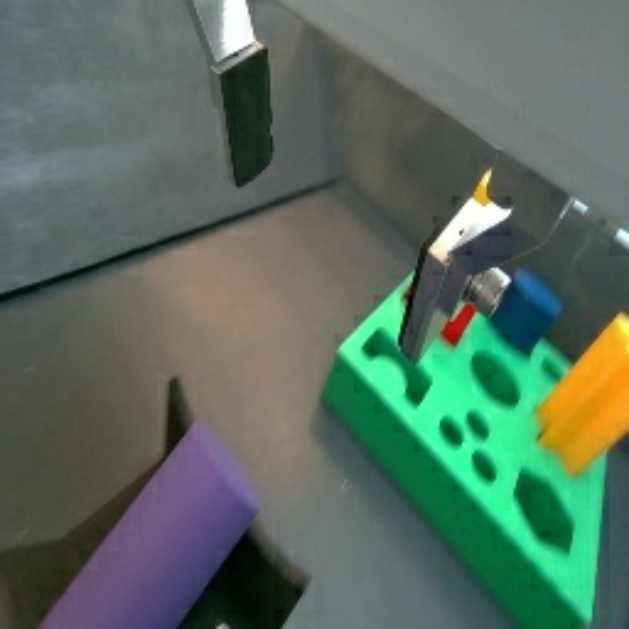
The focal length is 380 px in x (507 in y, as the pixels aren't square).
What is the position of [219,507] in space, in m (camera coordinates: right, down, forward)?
(-0.041, 0.068, 0.180)

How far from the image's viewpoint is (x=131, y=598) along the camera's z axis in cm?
17.0

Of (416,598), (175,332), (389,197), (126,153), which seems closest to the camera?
(416,598)

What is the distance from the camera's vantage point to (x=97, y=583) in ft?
0.569

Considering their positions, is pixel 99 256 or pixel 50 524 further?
pixel 99 256

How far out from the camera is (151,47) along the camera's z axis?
16.16 inches

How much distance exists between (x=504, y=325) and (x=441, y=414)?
143mm

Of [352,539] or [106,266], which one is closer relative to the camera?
[352,539]

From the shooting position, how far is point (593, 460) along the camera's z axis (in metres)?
0.321

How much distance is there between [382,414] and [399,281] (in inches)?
8.75

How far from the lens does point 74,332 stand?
319 millimetres

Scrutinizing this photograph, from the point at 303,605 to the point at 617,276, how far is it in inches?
17.37

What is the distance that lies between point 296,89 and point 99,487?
469 millimetres

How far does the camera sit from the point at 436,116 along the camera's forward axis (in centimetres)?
53.0

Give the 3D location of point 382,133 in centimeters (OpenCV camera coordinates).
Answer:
(11.2, -20.4, 57.6)

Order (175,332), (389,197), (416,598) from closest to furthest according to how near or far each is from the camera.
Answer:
(416,598)
(175,332)
(389,197)

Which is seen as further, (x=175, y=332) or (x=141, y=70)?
(x=141, y=70)

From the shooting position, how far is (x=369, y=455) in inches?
13.54

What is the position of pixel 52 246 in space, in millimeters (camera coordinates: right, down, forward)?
(-225, -45, 335)

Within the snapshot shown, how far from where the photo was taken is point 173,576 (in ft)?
0.573

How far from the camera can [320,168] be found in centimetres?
58.9

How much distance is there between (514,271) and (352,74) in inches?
12.72

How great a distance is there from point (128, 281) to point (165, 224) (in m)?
0.067
